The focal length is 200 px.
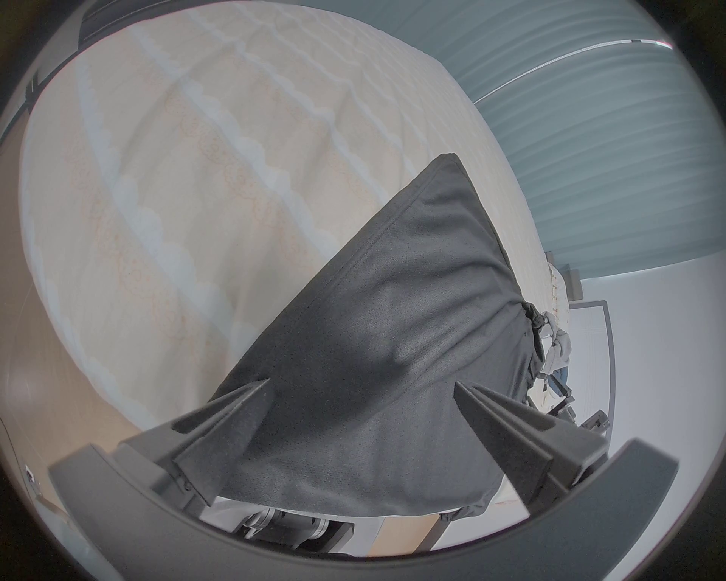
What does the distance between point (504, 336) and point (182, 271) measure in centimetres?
39.7

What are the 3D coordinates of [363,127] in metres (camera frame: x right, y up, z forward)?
(0.001, 0.161, 0.159)

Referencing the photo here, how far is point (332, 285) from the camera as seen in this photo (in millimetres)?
121

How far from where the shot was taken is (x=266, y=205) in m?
0.10

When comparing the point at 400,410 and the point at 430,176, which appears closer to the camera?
the point at 400,410

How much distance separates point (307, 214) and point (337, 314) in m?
0.07

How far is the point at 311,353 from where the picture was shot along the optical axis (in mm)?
106

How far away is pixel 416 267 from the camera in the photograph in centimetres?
16.4

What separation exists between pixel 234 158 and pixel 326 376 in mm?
143

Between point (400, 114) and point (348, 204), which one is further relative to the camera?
point (400, 114)

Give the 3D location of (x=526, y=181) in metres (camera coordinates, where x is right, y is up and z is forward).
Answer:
(1.169, 0.769, 1.024)

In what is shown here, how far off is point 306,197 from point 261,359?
0.10m

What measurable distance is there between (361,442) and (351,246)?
13.8cm

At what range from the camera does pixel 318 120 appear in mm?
130

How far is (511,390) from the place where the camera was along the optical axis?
29.4 centimetres

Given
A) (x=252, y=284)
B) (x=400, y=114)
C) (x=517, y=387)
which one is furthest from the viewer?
(x=517, y=387)

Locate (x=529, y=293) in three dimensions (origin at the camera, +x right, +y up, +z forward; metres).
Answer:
(0.505, -0.011, 0.477)

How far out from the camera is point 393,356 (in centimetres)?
13.5

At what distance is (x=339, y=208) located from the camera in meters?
0.13

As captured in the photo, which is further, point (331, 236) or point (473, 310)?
point (473, 310)

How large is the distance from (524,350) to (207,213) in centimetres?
54.2

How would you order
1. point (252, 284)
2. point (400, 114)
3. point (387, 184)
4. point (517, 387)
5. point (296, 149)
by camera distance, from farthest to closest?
point (517, 387), point (400, 114), point (387, 184), point (296, 149), point (252, 284)

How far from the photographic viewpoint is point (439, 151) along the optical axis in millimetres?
247
